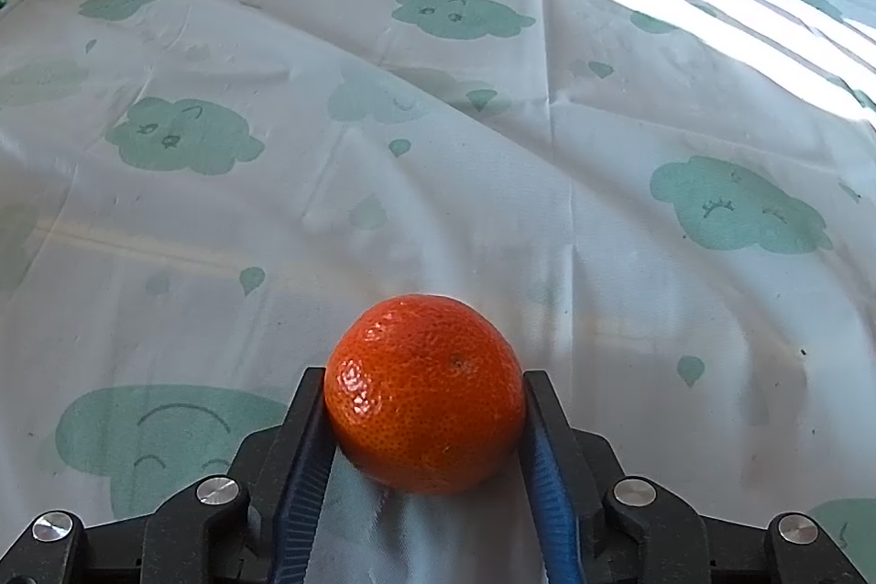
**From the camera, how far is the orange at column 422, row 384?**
9.8 cm

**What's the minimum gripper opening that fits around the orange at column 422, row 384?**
3.8 cm

